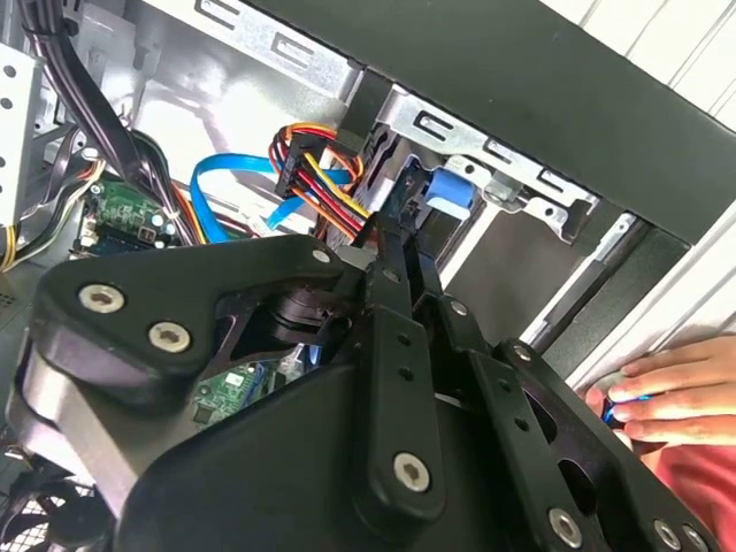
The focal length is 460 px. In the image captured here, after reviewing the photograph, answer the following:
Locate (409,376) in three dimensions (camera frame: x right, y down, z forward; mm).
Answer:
(8, 19, 83)

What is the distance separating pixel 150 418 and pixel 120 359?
11 mm

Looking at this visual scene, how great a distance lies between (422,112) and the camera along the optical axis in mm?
140

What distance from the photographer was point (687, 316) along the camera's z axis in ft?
1.325

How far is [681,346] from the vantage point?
1.376 ft

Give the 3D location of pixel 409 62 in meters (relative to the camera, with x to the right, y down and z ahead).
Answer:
(0.013, -0.061, 0.130)

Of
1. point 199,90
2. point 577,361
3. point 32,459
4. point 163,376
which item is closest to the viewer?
point 163,376

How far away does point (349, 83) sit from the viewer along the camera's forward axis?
5.35 inches

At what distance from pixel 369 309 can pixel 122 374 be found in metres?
0.050

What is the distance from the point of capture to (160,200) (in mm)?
254

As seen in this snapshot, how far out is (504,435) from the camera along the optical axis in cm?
7.9

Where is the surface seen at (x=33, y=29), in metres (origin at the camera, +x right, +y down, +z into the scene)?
(-0.112, -0.082, 0.152)

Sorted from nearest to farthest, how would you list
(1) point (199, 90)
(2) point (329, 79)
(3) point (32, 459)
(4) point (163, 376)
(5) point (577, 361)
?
1. (4) point (163, 376)
2. (2) point (329, 79)
3. (5) point (577, 361)
4. (1) point (199, 90)
5. (3) point (32, 459)

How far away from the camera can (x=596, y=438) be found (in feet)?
0.319

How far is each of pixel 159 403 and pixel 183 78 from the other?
0.907 feet

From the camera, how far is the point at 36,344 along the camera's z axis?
6.6 centimetres

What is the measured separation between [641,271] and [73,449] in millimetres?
178

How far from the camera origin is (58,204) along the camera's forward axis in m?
0.307

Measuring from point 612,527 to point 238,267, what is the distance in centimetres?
8.6

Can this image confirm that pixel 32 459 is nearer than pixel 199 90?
No

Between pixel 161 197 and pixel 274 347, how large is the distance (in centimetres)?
17.3

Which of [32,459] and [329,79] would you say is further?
[32,459]

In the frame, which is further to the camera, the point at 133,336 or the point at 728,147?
the point at 728,147
